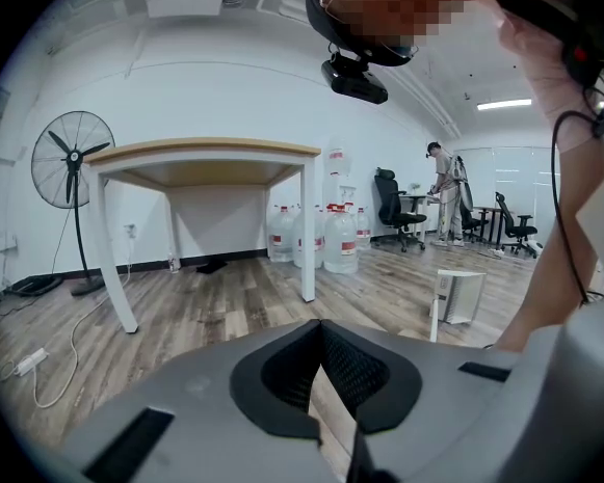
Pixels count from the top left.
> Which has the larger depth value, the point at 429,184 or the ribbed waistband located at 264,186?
no ribbed waistband visible
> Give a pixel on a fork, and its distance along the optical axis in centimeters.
not in frame
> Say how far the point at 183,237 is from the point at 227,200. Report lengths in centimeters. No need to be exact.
51
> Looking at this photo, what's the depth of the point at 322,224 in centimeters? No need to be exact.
118
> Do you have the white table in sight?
yes
